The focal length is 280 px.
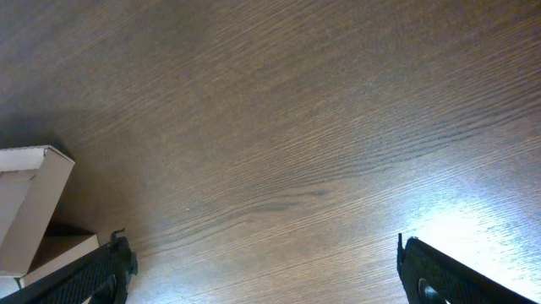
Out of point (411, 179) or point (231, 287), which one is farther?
point (231, 287)

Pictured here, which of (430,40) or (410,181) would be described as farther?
(410,181)

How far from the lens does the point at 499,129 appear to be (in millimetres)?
273

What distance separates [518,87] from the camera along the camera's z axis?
0.866 feet

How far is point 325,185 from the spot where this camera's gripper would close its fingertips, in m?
0.23

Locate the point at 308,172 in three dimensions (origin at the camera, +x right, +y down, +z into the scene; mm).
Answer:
(46, 25, 314)

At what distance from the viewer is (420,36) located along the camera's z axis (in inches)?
10.65

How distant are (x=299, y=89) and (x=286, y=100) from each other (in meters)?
0.02

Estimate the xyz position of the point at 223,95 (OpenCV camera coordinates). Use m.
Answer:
(-0.051, -0.064, 0.314)

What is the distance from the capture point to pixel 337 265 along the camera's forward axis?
1.075 feet

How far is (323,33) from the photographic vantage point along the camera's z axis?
0.28 meters

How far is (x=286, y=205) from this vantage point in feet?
1.07

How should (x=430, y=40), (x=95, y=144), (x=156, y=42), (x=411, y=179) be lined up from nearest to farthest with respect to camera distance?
(x=430, y=40) < (x=411, y=179) < (x=156, y=42) < (x=95, y=144)

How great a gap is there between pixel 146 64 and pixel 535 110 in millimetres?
414

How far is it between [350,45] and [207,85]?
162 mm

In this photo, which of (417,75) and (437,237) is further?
(437,237)

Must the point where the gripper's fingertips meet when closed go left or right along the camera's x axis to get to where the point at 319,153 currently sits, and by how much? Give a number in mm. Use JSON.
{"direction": "right", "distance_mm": 58}

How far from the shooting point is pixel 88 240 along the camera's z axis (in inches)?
14.52

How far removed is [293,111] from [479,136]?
192mm

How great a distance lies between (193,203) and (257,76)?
0.17 m

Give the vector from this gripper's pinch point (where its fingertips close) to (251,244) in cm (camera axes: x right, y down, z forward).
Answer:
(-2.0, 8.2, 24.7)

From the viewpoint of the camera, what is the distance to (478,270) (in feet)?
0.99

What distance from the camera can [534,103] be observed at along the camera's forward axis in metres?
0.26

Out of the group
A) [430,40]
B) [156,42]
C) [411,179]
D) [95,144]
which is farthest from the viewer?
[95,144]

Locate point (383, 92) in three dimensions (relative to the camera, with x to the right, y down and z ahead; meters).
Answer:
(0.120, -0.061, 0.285)

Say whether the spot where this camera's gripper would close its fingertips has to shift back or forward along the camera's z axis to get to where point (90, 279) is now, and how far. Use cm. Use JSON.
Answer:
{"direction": "back", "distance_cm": 2.3}
